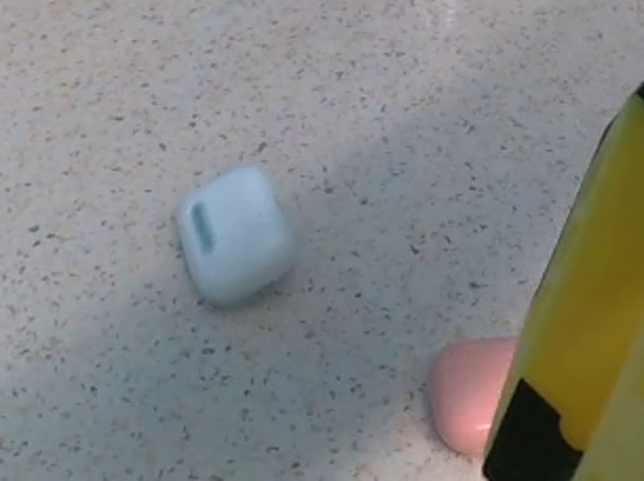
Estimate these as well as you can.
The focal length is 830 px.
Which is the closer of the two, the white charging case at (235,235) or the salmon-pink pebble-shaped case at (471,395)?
The salmon-pink pebble-shaped case, by the look of it.
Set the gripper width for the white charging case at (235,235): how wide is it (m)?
That'd be about 0.046 m.
